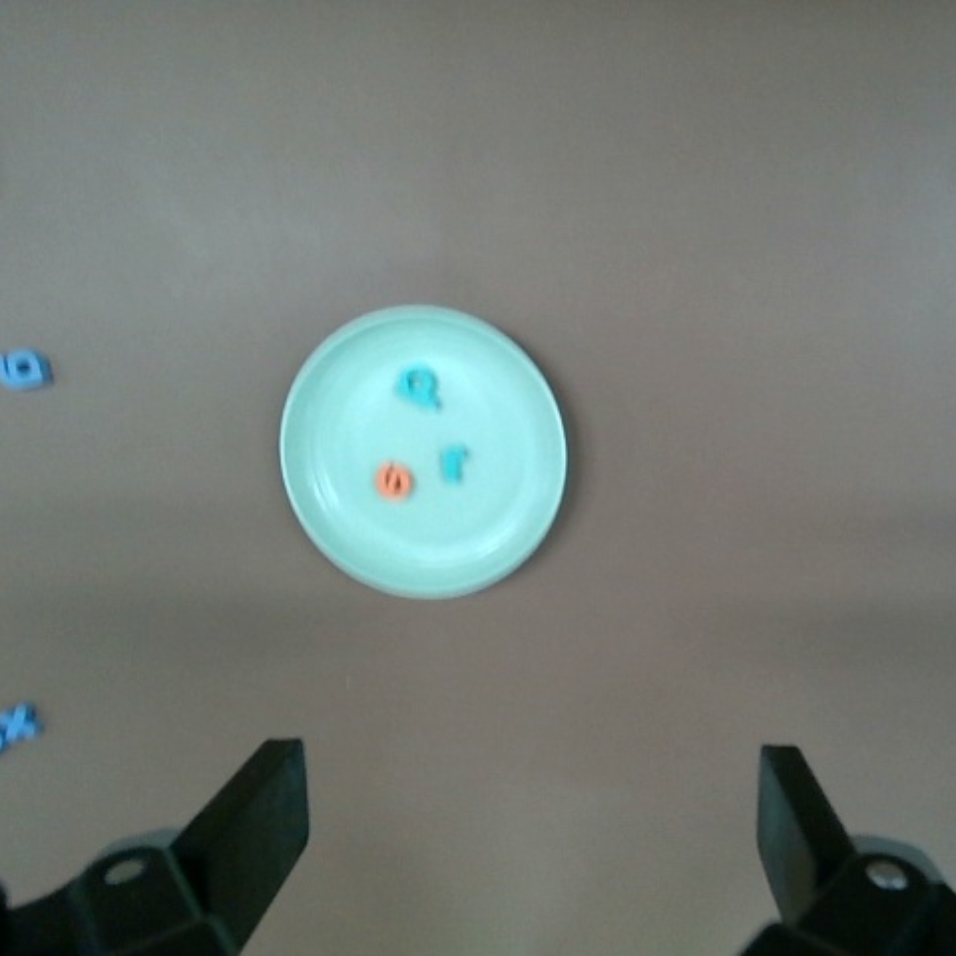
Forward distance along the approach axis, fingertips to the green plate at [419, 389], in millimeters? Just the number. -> 389
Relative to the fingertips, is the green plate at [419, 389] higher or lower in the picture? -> higher
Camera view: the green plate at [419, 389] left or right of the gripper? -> left
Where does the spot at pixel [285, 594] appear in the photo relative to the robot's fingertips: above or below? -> above
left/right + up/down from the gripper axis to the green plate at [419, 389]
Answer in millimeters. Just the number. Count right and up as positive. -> [-106, 80]
